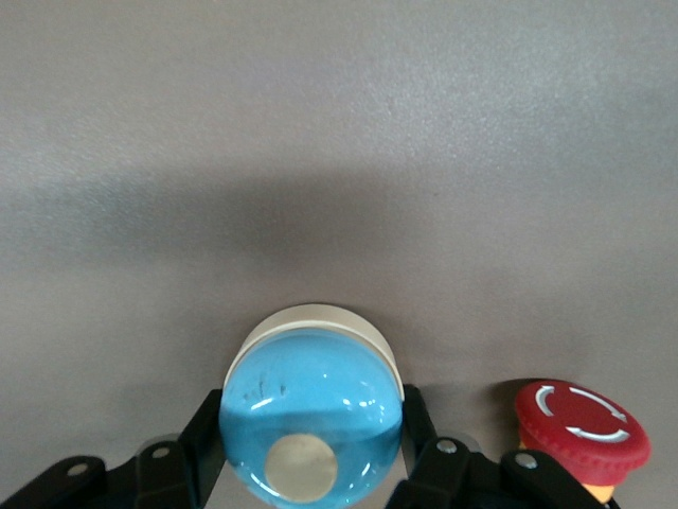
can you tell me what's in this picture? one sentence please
a shiny blue rounded object with cream parts sits between black gripper fingers over a plain grey surface, with a red push button with white arrows off to the right.

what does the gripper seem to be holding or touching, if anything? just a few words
seems to be a shiny blue rounded object

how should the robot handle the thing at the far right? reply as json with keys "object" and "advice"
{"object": "red push button with white arrows", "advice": "don't bump or press it by accident; if it needs releasing, twist it gently the way the arrows point"}

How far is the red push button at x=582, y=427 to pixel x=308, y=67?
5.6 inches

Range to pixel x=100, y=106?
5.2 inches

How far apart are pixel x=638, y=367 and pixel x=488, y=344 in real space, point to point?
2.2 inches

